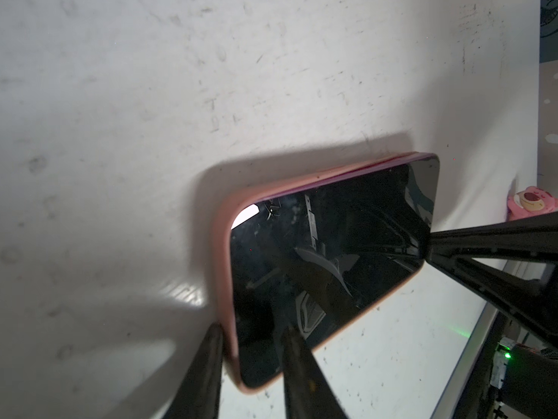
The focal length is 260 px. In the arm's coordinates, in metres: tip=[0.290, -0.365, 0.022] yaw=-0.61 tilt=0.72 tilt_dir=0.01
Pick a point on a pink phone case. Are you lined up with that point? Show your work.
Pink phone case: pixel (251, 195)
Going straight down, the gripper lands at: (250, 337)
Gap right in the image ≈ -0.001 m
Gap up in the image ≈ 0.048 m
Image right, in the arm's axes = (cos(yaw), sin(yaw)) = (cos(-0.61), sin(-0.61)) = (0.820, -0.573)
Image up, in the arm's axes = (-sin(yaw), cos(yaw)) = (0.573, 0.820)
Move = gap right × image right + gap up × image up = -0.001 × (0.820, -0.573) + 0.048 × (0.573, 0.820) = (0.027, 0.040) m
Target = tip + move = (0.290, -0.365) + (0.027, 0.040) = (0.317, -0.325) m
Distance to move = √(0.027² + 0.040²) = 0.048 m
Lined up (within 0.02 m)? 0.048 ≥ 0.02, so no
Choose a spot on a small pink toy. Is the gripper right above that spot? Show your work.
Small pink toy: pixel (531, 201)
Going straight down, the gripper lands at: (250, 337)
Gap right in the image ≈ 0.380 m
Gap up in the image ≈ 0.022 m
Image right, in the arm's axes = (cos(yaw), sin(yaw)) = (cos(-0.61), sin(-0.61)) = (0.820, -0.573)
Image up, in the arm's axes = (-sin(yaw), cos(yaw)) = (0.573, 0.820)
Move = gap right × image right + gap up × image up = 0.380 × (0.820, -0.573) + 0.022 × (0.573, 0.820) = (0.324, -0.200) m
Target = tip + move = (0.290, -0.365) + (0.324, -0.200) = (0.614, -0.565) m
Distance to move = √(0.324² + (-0.200)²) = 0.381 m
Lined up (within 0.02 m)? 0.381 ≥ 0.02, so no
